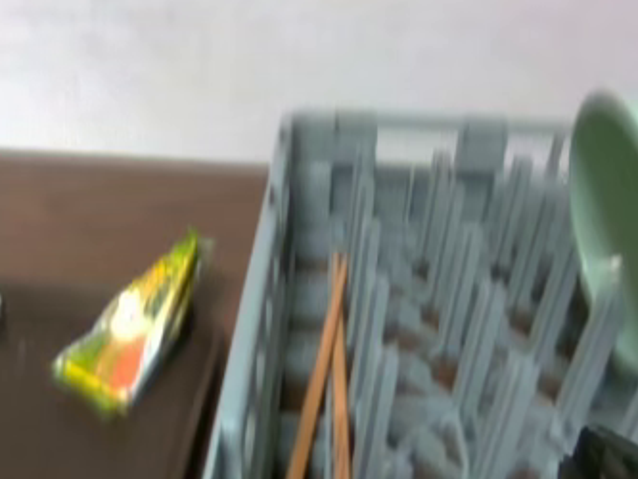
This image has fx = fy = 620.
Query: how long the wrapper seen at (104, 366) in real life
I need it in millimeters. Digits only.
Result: 97
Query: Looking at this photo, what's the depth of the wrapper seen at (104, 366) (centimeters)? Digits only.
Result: 34.8
